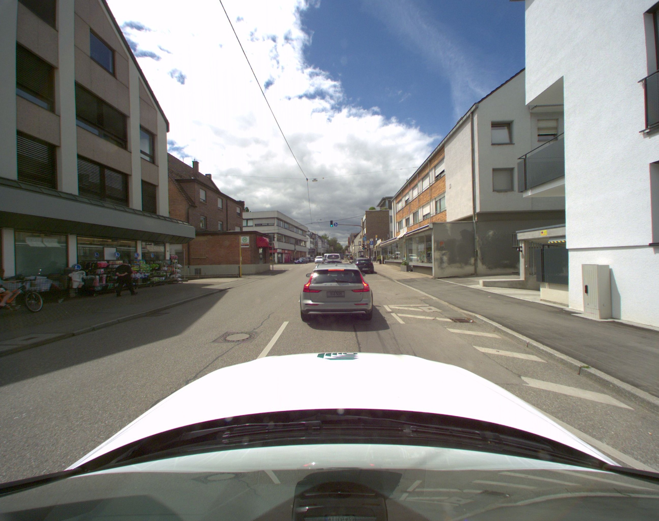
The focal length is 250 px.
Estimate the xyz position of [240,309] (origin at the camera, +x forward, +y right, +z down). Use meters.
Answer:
(8.15, -3.09, 1.66)

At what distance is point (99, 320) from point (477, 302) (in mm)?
11247

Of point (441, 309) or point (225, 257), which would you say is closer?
point (441, 309)

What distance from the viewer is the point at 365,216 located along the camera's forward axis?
5328 cm

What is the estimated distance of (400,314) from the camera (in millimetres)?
6916

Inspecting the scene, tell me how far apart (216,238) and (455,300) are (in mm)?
22891

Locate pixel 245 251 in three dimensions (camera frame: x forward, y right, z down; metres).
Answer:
(24.53, -8.85, -0.74)

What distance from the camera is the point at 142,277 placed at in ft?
43.0

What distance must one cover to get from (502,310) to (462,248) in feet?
30.5

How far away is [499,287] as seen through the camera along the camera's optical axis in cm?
1116

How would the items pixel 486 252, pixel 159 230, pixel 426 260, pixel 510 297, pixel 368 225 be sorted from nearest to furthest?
pixel 510 297 < pixel 159 230 < pixel 486 252 < pixel 426 260 < pixel 368 225

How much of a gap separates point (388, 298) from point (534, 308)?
178 inches

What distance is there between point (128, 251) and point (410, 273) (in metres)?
18.1

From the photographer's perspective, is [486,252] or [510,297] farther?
[486,252]

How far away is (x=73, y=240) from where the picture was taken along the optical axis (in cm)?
1013

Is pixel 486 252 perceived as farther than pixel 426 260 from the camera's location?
No

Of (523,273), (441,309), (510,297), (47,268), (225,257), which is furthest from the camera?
(225,257)

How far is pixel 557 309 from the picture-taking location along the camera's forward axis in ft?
21.2

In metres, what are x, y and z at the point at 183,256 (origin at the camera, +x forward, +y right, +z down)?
(17.56, -10.73, -0.16)

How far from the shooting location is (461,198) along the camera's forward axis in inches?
662

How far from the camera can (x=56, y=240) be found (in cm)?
955

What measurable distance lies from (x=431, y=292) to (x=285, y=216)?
57008 millimetres

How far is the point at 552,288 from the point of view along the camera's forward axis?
287 inches
